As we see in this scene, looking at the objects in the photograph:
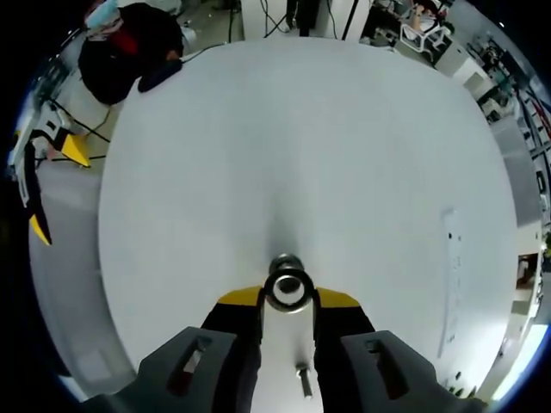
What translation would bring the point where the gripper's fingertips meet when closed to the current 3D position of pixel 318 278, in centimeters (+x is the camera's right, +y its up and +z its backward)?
(3.5, -1.2, -6.2)

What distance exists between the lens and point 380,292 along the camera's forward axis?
0.184 m

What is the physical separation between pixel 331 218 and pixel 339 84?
0.742ft

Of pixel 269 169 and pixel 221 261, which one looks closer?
pixel 221 261

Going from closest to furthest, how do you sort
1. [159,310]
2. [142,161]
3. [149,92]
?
[159,310] → [142,161] → [149,92]

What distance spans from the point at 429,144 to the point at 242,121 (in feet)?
1.023

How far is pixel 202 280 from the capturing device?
183 millimetres

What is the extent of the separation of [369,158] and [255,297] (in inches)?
8.49

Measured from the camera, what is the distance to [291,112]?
22.6cm

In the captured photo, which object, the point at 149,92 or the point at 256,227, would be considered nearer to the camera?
the point at 256,227

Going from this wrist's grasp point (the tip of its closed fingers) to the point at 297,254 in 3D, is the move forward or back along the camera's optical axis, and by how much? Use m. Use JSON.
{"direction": "forward", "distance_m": 0.066}

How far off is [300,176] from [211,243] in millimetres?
126

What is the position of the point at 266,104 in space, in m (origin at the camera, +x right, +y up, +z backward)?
(-0.022, 0.150, -0.228)

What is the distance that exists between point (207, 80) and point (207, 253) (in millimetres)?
282

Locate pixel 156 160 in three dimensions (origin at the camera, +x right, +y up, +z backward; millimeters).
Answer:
(-179, 71, -209)

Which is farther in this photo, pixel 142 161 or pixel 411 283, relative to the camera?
pixel 142 161

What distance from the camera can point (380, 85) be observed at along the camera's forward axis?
0.250 meters

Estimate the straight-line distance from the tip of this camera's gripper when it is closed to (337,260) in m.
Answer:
0.087

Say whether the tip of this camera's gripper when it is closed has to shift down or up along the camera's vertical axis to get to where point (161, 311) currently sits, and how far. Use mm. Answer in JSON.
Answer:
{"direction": "down", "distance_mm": 69}

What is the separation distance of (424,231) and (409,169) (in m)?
0.094

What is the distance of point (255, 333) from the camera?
64 mm

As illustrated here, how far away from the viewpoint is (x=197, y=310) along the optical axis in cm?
17.6

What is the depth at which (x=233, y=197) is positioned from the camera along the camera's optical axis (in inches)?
7.95

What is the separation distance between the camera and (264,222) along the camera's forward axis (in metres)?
0.197

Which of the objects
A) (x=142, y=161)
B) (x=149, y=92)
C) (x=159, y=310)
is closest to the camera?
(x=159, y=310)

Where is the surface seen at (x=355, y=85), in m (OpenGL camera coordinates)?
(0.126, 0.216, -0.244)

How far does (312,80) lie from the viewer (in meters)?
0.241
